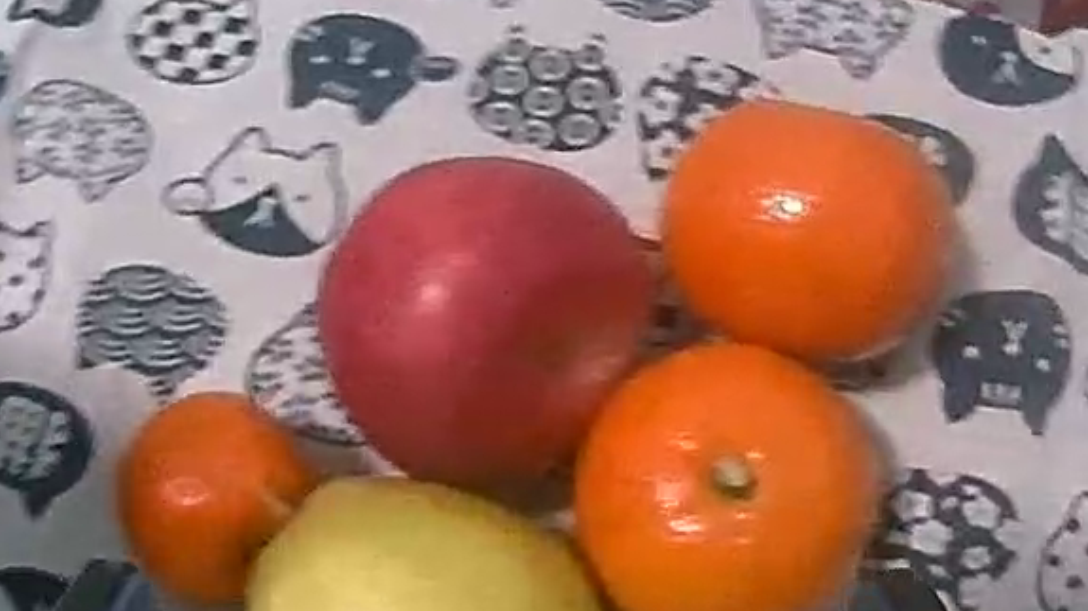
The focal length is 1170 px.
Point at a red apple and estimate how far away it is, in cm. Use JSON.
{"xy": [489, 292], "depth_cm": 23.2}
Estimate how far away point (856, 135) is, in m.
0.24
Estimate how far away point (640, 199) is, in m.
0.30
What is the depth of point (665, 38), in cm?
31.3
